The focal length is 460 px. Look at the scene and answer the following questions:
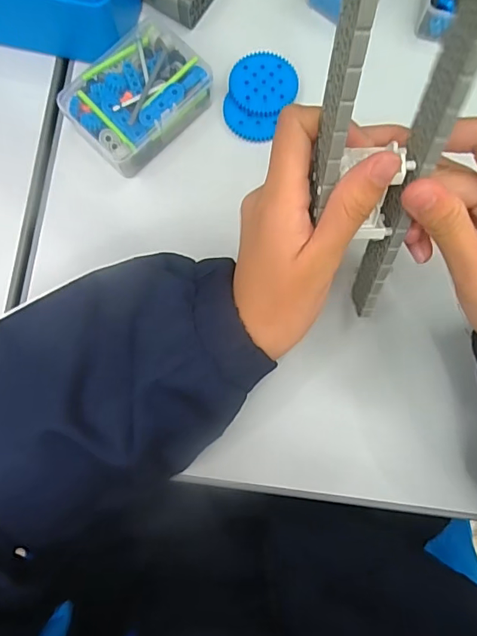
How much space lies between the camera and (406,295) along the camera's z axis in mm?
329

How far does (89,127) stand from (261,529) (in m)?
0.345

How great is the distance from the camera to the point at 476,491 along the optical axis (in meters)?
0.310

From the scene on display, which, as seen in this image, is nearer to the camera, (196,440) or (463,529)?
(196,440)

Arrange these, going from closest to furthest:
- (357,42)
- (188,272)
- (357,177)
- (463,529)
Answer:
(357,42) → (357,177) → (188,272) → (463,529)

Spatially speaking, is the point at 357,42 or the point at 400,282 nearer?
the point at 357,42

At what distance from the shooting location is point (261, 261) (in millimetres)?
227

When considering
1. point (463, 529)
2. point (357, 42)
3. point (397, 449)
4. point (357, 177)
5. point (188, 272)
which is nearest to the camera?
point (357, 42)

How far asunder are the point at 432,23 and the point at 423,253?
21.2 centimetres

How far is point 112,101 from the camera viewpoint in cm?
31.6

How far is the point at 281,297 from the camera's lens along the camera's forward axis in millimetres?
227

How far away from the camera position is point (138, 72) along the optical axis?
32.0 cm

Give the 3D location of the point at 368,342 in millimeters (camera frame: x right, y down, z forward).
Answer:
(92, 18, 329)

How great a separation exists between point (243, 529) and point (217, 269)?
0.811ft

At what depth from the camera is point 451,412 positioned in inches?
12.71

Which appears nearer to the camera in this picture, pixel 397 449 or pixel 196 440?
pixel 196 440

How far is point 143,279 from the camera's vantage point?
280 mm

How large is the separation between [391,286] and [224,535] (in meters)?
0.245

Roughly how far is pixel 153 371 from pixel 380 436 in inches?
6.76

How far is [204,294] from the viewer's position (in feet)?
0.845

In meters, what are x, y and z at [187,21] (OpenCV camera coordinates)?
(-0.038, -0.223, 0.350)

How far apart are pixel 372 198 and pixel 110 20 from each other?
231 millimetres

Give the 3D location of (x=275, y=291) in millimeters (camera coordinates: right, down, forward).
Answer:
(18, -13, 225)
